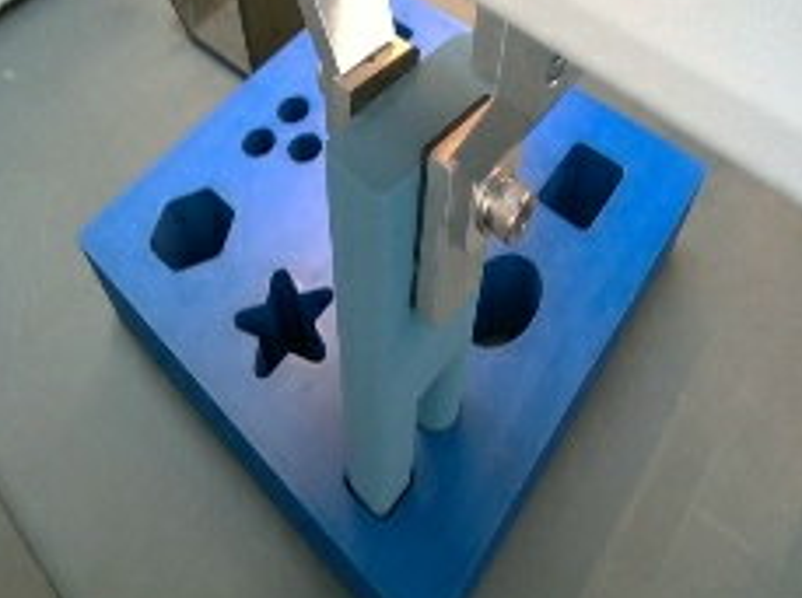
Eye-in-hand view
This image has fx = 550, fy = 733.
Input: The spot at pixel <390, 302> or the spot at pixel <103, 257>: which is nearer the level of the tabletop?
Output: The spot at pixel <103, 257>
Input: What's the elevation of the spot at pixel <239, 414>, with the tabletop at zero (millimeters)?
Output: 49 mm
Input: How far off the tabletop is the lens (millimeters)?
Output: 247 mm
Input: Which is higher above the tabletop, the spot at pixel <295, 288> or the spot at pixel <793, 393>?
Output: The spot at pixel <295, 288>
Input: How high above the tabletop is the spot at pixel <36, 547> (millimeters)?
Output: 0 mm
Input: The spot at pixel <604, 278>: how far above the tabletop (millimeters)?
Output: 49 mm
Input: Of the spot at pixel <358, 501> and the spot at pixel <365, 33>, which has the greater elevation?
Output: The spot at pixel <365, 33>
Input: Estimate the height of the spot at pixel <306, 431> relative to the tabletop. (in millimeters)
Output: 49 mm
